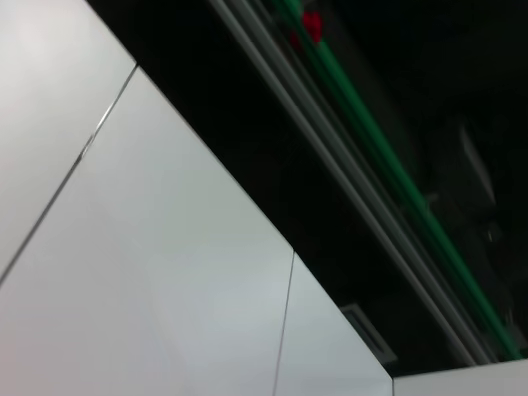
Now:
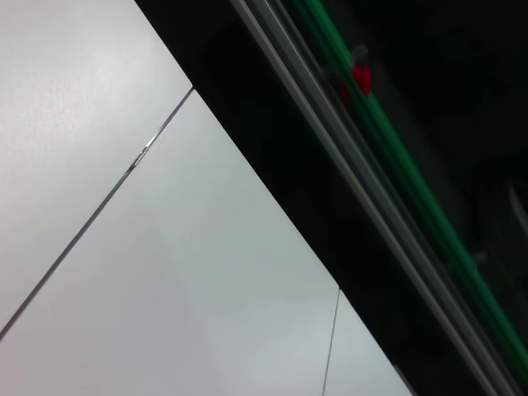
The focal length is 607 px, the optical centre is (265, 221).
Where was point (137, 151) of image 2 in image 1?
[84, 141]
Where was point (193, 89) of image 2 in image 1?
[137, 66]
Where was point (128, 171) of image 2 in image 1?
[76, 162]
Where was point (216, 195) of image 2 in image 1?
[167, 175]
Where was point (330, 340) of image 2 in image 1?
[286, 303]
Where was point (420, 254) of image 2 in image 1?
[375, 199]
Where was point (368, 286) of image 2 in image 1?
[327, 231]
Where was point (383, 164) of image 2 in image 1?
[336, 112]
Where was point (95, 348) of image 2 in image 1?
[56, 344]
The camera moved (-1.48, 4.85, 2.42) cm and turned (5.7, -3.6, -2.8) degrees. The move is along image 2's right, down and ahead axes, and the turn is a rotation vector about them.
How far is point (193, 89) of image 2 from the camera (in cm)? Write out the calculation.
Same point in image 1: (137, 66)
Lens distortion: small
Without the rotation = (137, 66) rotated by (-5.7, 3.6, 2.8) degrees = (185, 125)
Parallax in y = 125 - 89 = 36 px
Pixels from centre = 125 - 221 = -96 px
Depth = (focal length × move down - pixels from centre × move ahead) / parallax = (607 × 4.85 - (-96) × 2.42) / 36 = (2943.95 - (-232.32)) / 36 = 3176.27 / 36 = 88.2 cm
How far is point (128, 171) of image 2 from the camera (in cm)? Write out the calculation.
Same point in image 1: (76, 162)
Lens distortion: small
Without the rotation = (76, 162) rotated by (-5.7, 3.6, 2.8) degrees = (120, 215)
Parallax in y = 215 - 171 = 44 px
Pixels from centre = 215 - 221 = -6 px
Depth = (focal length × move down - pixels from centre × move ahead) / parallax = (607 × 4.85 - (-6) × 2.42) / 44 = (2943.95 - (-14.52)) / 44 = 2958.47 / 44 = 67.2 cm
